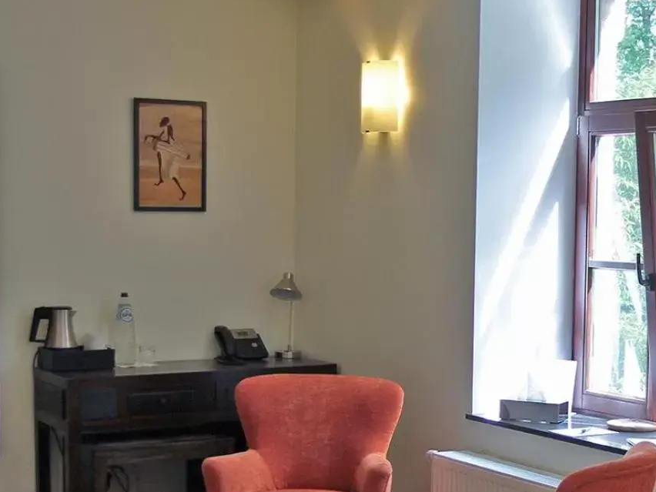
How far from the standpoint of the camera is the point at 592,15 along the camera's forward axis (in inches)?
184

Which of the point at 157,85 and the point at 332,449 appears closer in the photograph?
the point at 332,449

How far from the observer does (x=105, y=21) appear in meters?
5.47

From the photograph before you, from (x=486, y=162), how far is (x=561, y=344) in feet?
2.61

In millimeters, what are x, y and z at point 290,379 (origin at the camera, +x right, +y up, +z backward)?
(-144, -517, -4697)

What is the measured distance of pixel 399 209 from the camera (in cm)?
513

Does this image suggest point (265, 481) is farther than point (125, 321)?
No

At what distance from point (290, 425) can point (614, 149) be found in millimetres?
1626

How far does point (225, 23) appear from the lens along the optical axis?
225 inches

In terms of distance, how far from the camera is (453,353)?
4812 millimetres

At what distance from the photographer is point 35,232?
17.5ft

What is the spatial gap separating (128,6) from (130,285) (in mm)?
1255

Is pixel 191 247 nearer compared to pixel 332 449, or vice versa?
pixel 332 449

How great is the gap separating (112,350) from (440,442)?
1473 mm

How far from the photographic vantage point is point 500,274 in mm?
4682

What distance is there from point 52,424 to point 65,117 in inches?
52.7

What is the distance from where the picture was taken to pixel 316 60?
5736 mm

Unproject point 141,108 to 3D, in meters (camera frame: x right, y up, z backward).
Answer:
(-0.84, 0.62, -5.54)

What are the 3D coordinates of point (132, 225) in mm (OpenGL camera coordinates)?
(-887, 90, -5554)

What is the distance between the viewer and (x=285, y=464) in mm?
4583

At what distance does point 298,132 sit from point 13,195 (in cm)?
139
